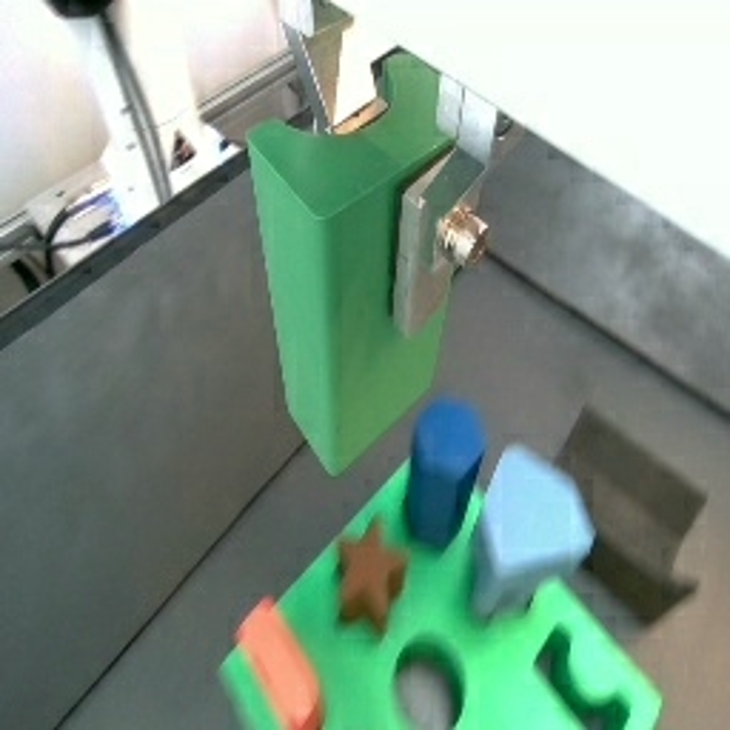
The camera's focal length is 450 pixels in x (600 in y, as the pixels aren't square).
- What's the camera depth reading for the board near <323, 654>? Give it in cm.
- roughly 33.7 centimetres
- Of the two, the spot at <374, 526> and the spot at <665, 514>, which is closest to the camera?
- the spot at <374, 526>
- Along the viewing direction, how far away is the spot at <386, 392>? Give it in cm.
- roughly 18.7 centimetres
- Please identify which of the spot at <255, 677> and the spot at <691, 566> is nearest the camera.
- the spot at <255, 677>
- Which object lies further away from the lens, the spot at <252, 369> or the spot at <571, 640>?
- the spot at <252, 369>
